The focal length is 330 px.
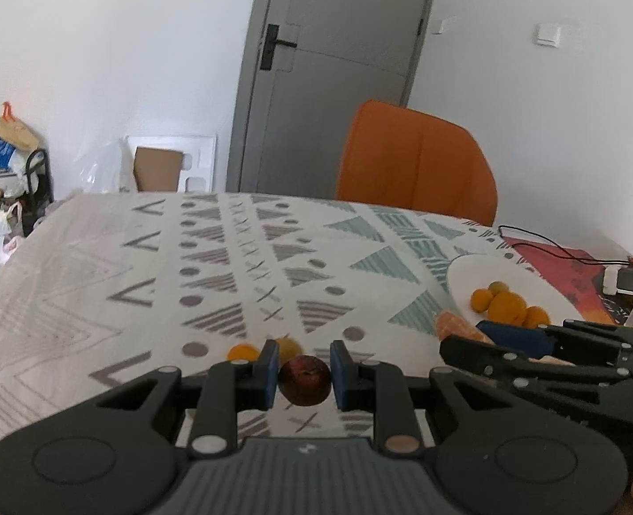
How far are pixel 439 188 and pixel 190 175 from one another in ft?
3.92

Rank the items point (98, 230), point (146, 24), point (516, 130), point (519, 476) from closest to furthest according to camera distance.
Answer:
point (519, 476) < point (98, 230) < point (516, 130) < point (146, 24)

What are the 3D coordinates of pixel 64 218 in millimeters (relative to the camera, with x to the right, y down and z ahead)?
(-307, -52, 314)

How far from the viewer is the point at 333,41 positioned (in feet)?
4.40

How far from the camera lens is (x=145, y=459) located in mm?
48

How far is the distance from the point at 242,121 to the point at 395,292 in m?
1.40

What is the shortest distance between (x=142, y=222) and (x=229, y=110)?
1.28m

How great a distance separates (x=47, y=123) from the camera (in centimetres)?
112.4

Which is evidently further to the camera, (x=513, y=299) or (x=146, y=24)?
(x=146, y=24)

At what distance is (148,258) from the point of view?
0.28m

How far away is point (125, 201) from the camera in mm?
371

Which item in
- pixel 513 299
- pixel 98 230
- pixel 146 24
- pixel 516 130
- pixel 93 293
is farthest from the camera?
pixel 146 24

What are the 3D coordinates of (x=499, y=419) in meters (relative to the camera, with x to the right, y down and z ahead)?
(0.043, 0.037, 0.061)

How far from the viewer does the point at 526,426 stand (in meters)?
0.06

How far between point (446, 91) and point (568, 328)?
1469mm

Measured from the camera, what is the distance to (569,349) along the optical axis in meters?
0.15

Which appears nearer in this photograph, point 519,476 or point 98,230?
point 519,476

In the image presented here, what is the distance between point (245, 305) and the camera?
25.3cm

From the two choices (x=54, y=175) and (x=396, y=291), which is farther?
(x=54, y=175)

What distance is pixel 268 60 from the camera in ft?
4.35

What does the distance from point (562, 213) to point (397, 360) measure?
3.012 feet

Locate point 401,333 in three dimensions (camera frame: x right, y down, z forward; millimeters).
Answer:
(73, 64, 267)

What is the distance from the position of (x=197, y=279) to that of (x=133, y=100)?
1.45 m
